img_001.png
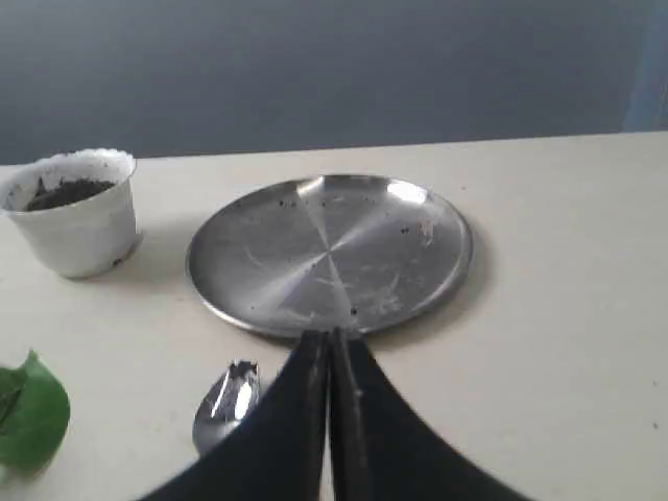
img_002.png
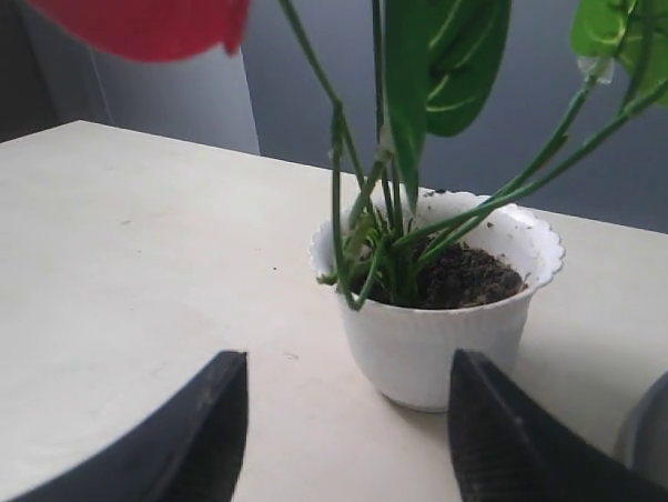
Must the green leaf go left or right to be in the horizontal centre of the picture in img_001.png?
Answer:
right
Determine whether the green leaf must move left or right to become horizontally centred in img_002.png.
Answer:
left
